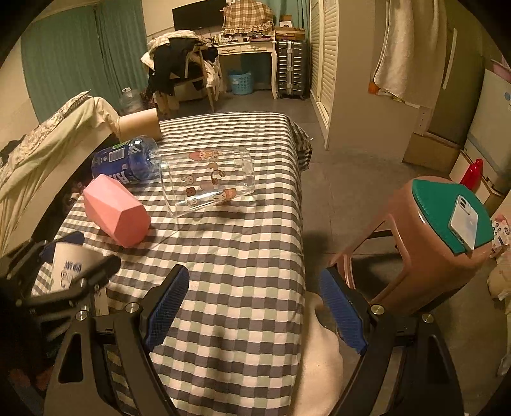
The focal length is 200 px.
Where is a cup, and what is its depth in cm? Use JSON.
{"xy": [199, 178], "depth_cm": 18.3}
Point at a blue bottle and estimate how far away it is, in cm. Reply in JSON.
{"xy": [132, 161], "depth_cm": 23.4}
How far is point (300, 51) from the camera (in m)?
1.461
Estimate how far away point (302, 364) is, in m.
0.150
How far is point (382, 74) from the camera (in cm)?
68.6
